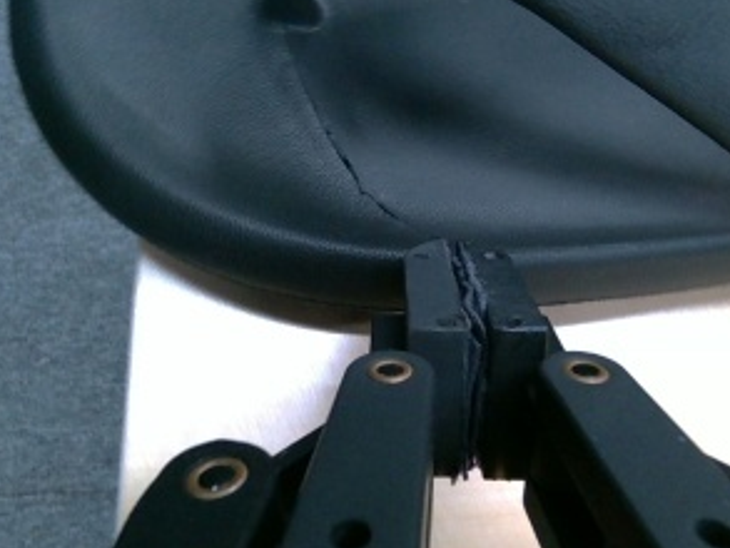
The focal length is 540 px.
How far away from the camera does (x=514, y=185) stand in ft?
0.435

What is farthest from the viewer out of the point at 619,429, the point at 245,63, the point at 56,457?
the point at 56,457

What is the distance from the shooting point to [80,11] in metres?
0.134

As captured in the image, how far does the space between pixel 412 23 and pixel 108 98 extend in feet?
0.256

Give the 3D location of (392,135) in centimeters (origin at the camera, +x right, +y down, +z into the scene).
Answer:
(0.7, -3.4, 13.4)

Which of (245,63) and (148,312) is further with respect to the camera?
(245,63)

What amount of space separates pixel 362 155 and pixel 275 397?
0.059 meters

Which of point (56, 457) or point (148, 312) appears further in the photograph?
point (56, 457)

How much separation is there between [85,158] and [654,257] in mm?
131

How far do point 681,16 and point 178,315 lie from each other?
14.9 cm

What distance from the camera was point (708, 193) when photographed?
138 mm

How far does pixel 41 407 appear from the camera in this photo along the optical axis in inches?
27.67

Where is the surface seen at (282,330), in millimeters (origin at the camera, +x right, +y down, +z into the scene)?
(-17, 12, 112)

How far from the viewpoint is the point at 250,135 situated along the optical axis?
12.5 centimetres

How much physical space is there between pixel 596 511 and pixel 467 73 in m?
0.115

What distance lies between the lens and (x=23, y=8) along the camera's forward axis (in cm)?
13.5

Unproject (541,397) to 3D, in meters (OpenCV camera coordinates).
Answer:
(0.024, 0.017, 0.072)

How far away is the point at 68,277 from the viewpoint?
0.759 metres

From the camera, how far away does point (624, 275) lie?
12.6 centimetres

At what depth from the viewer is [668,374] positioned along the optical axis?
13.1 centimetres

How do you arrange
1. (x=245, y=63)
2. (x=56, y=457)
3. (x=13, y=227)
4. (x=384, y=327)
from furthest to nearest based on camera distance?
(x=13, y=227)
(x=56, y=457)
(x=245, y=63)
(x=384, y=327)

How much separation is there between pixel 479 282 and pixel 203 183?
0.062 meters
